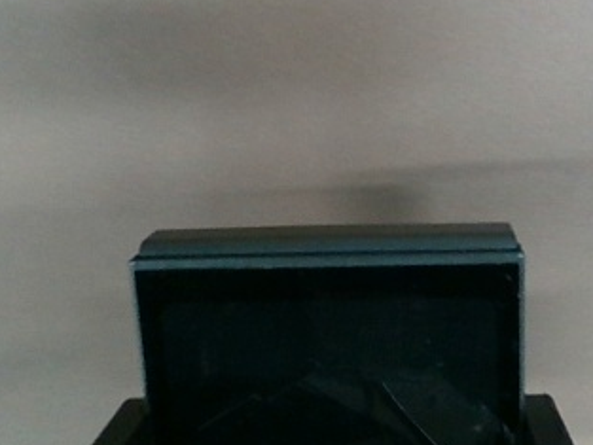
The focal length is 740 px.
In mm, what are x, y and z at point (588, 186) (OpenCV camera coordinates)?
(76, -9, 184)

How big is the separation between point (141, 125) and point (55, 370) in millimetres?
80

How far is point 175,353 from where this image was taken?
5.56 inches

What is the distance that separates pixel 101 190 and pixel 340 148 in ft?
0.209

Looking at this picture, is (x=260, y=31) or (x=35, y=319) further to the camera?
(x=35, y=319)

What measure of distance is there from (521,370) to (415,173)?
6.8cm

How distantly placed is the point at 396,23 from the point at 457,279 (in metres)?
0.072

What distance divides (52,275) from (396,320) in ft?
0.375

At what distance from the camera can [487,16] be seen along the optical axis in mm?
169

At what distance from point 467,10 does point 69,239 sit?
0.121 meters

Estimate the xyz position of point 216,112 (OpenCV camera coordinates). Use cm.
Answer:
(-2.0, -2.8, 18.7)

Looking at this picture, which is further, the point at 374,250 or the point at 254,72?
the point at 254,72

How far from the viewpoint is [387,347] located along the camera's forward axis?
0.135m

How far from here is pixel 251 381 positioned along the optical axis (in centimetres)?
14.0

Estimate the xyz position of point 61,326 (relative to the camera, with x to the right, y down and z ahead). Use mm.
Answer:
(-65, 28, 218)

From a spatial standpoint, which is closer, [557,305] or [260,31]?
[260,31]

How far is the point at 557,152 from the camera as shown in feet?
0.594

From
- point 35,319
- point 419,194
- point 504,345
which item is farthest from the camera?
point 35,319

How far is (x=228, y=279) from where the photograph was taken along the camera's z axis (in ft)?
0.448

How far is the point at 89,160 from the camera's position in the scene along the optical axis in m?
0.196

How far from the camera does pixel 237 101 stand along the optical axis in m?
0.185

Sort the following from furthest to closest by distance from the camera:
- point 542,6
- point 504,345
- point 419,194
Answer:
1. point 419,194
2. point 542,6
3. point 504,345

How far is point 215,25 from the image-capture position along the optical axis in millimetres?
177
